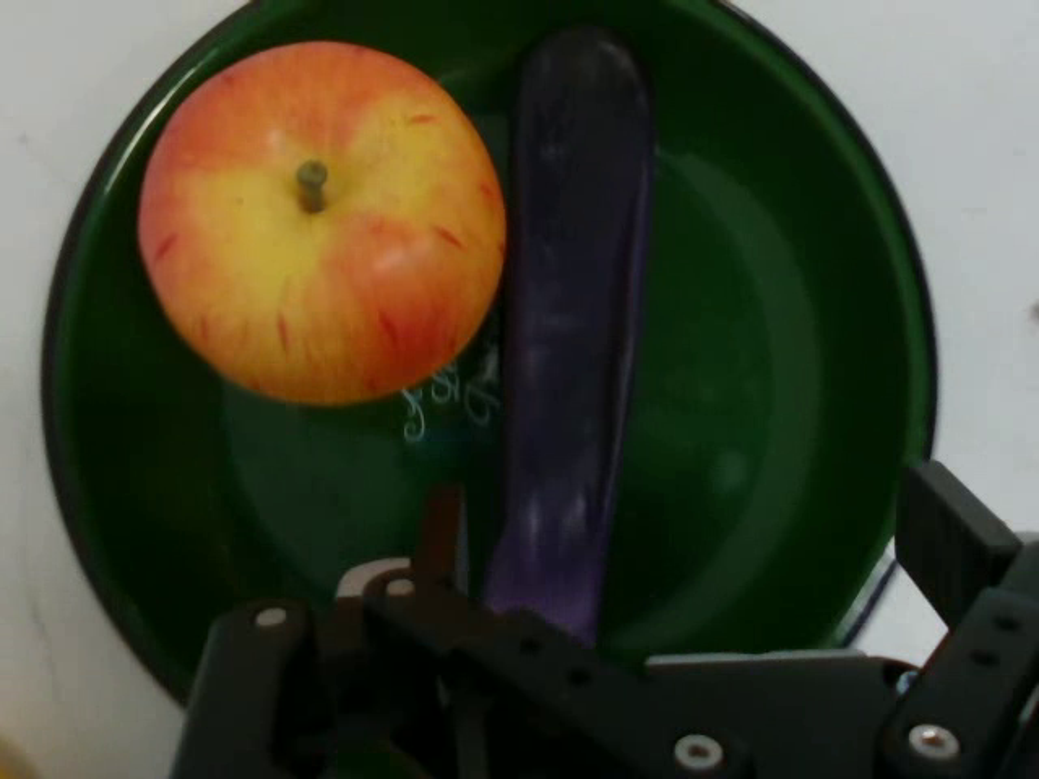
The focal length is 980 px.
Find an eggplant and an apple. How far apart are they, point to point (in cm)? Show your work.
Eggplant: pixel (577, 325), depth ≈ 24.0 cm
Apple: pixel (322, 219), depth ≈ 20.6 cm
Offset in the image plane ≈ 5.9 cm
Depth offset = 24.0 − 20.6 = 3.4 cm
Straight-line distance = √(offset in the image plane² + depth offset²) = √(5.9² + 3.4²) = 6.8 cm
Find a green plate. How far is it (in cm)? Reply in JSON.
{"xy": [794, 325], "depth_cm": 26.7}
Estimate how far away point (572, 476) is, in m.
0.235
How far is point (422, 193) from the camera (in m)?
0.208
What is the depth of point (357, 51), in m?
0.222
